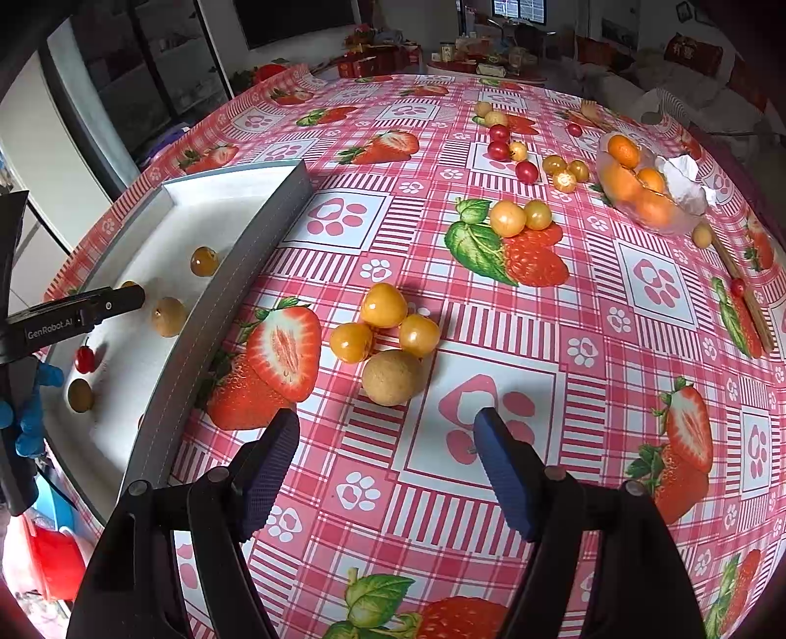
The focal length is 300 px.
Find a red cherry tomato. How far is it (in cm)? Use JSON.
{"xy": [497, 149], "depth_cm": 22.6}
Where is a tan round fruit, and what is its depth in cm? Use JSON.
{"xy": [391, 380], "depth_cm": 12.7}
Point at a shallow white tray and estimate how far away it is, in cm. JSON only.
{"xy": [238, 212], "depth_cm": 23.6}
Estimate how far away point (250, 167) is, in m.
0.225
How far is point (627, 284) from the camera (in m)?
0.156
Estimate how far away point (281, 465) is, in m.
0.091
